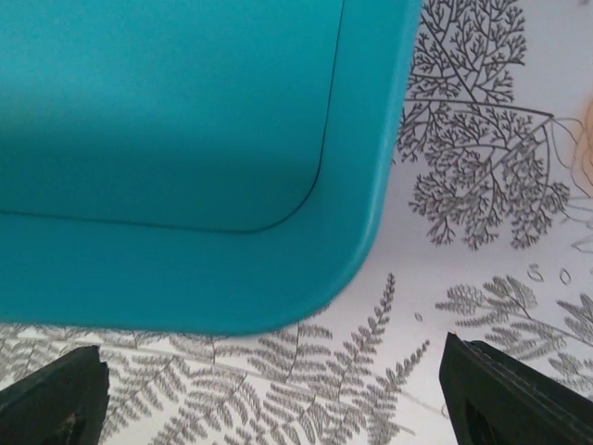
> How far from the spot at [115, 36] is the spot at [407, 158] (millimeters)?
84 millimeters
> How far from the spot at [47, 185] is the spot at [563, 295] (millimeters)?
162 millimeters
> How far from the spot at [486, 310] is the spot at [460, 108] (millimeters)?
66 millimeters
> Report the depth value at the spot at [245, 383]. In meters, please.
0.130 meters
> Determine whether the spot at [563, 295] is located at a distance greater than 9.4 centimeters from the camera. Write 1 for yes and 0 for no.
1
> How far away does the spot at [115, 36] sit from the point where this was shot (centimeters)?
9.7 centimeters
